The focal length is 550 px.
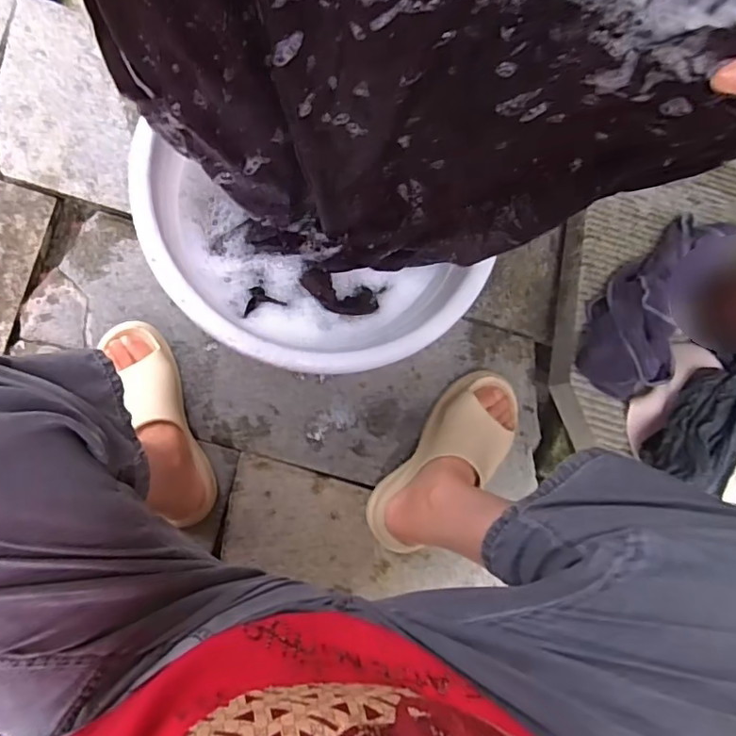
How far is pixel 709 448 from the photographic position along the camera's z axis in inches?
25.68

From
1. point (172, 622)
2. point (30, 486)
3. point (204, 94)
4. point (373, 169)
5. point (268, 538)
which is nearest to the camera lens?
point (30, 486)

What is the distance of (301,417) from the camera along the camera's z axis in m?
0.711

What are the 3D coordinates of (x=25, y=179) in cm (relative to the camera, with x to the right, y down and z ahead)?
(-41.6, -22.9, 60.4)

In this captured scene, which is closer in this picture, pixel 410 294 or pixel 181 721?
pixel 181 721

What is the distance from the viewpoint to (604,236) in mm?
746

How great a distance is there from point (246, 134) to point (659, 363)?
515 mm

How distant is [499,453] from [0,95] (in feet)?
2.451

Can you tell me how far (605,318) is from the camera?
0.684m

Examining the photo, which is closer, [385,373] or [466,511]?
[466,511]

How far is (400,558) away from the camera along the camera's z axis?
2.399 feet

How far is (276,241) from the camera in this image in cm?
61.5

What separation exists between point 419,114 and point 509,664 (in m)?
0.383

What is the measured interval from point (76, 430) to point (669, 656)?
14.14 inches

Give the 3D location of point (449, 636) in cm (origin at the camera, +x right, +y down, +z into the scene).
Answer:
(5.5, 19.7, 43.6)

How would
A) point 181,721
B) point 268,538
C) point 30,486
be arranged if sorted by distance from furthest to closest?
point 268,538 → point 30,486 → point 181,721

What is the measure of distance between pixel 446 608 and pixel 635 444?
0.360 m

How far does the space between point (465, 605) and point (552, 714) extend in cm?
8.5

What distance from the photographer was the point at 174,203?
58.1 centimetres

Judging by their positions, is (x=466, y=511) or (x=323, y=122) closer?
(x=323, y=122)

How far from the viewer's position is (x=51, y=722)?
0.321 metres

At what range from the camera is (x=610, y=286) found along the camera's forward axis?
0.714 metres

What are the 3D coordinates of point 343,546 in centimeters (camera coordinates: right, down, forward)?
(-3.7, 22.3, 71.8)
